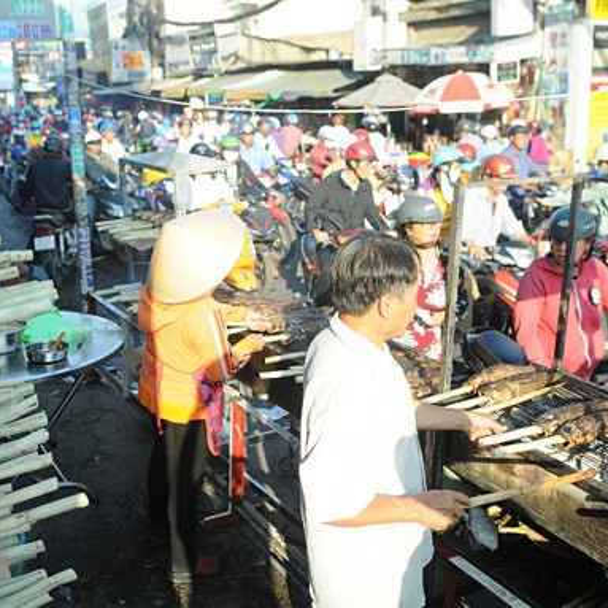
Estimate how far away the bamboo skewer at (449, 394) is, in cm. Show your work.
Edges: (424, 402), (472, 388)
Physical size ~ 21.4 cm
Size in pixels = sqrt((472 - 424)**2 + (402 - 388)**2) = 50 px
Focal length ~ 800 px
Depth = focal length * physical size / size in pixels = 800 * 21.4 / 50 = 342.4 cm
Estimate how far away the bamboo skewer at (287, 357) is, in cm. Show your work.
Edges: (263, 360), (306, 354)
Physical size ~ 22.2 cm
Size in pixels = sqrt((306 - 263)**2 + (360 - 354)**2) = 43 px
Depth = focal length * physical size / size in pixels = 800 * 22.2 / 43 = 413.0 cm
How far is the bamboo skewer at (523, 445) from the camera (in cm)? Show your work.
Edges: (492, 454), (564, 439)
Physical size ~ 25.9 cm
Size in pixels = sqrt((564 - 492)**2 + (454 - 439)**2) = 74 px
Depth = focal length * physical size / size in pixels = 800 * 25.9 / 74 = 280.0 cm
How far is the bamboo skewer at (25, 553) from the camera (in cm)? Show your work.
Edges: (3, 559), (44, 544)
Physical size ~ 12.2 cm
Size in pixels = sqrt((44 - 3)**2 + (559 - 544)**2) = 44 px
Depth = focal length * physical size / size in pixels = 800 * 12.2 / 44 = 221.8 cm
